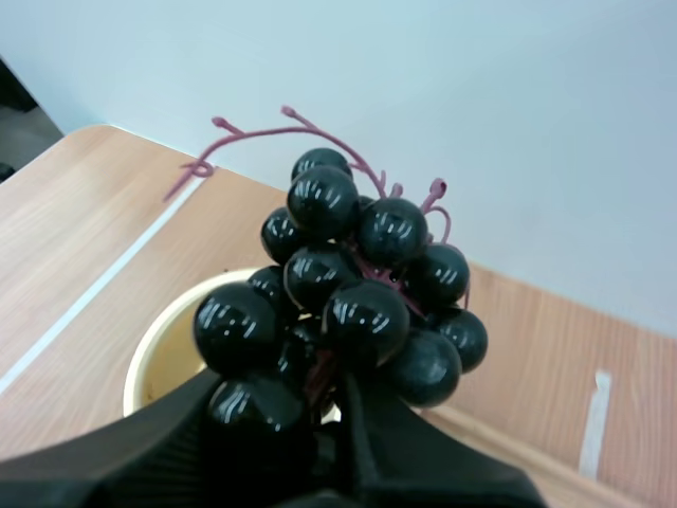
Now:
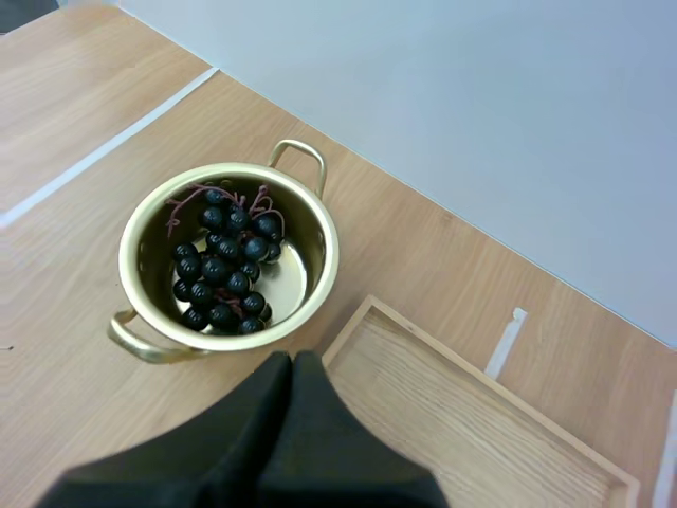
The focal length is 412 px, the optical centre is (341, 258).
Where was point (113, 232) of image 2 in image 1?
[125, 364]
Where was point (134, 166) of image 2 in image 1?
[141, 286]
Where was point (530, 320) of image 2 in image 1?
[619, 384]
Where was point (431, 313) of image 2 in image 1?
[494, 398]
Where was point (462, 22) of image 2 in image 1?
[460, 71]
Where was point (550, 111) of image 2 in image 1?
[588, 146]
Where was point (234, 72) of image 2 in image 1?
[230, 166]
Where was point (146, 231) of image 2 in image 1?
[151, 370]
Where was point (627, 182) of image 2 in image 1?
out of view
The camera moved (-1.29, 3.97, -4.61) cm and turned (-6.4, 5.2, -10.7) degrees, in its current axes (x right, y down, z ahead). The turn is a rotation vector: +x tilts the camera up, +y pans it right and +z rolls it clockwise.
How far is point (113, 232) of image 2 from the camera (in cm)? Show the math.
Match in image 1: (125, 364)
Lens distortion: small
Without the rotation = (125, 364) rotated by (6.4, -5.2, 10.7) degrees = (67, 274)
Shift in x = 67 − 113 = -46 px
Pixels from centre = 67 − 341 = -274 px
Depth = (focal length × move right − pixels from centre × move ahead) / shift = (412 × (-1.29) − (-274) × (-4.61)) / (-46) = (-531.48 − 1263.14) / (-46) = -1794.62 / (-46) = 39.0 cm
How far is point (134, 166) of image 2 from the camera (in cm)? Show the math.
Match in image 1: (141, 286)
Lens distortion: small
Without the rotation = (141, 286) rotated by (6.4, -5.2, 10.7) degrees = (94, 197)
Shift in x = 94 − 134 = -40 px
Pixels from centre = 94 − 341 = -247 px
Depth = (focal length × move right − pixels from centre × move ahead) / shift = (412 × (-1.29) − (-247) × (-4.61)) / (-40) = (-531.48 − 1138.67) / (-40) = -1670.15 / (-40) = 41.8 cm
